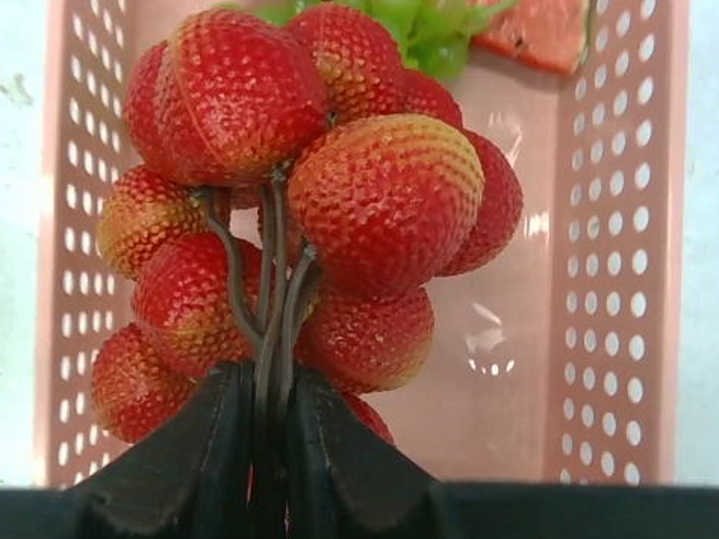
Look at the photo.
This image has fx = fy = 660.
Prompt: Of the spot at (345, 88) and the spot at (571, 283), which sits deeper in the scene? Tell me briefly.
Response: The spot at (571, 283).

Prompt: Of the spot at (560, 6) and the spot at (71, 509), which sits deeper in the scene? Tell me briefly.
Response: The spot at (560, 6).

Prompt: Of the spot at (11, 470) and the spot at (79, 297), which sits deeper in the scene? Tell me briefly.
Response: The spot at (11, 470).

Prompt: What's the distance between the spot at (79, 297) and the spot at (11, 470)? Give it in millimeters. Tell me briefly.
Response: Estimated: 111 millimeters.

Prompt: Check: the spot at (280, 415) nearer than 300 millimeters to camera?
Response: yes

